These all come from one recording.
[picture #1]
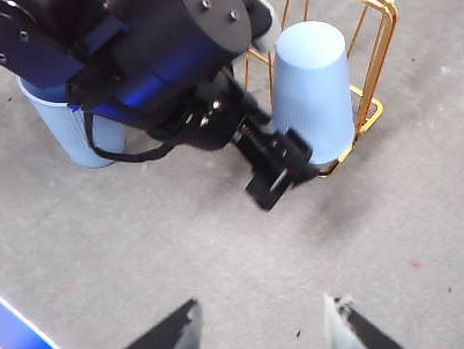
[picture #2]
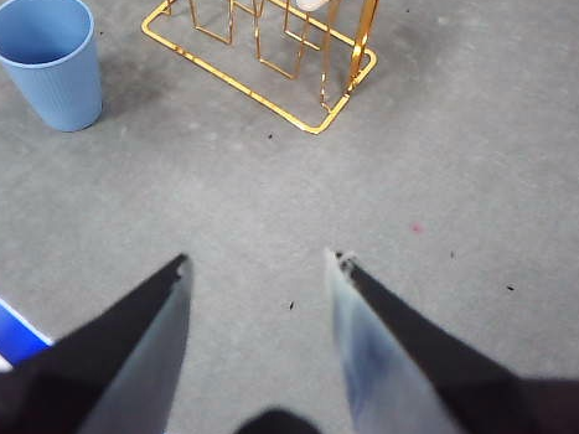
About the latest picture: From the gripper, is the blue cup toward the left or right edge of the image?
left
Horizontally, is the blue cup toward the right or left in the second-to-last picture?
right
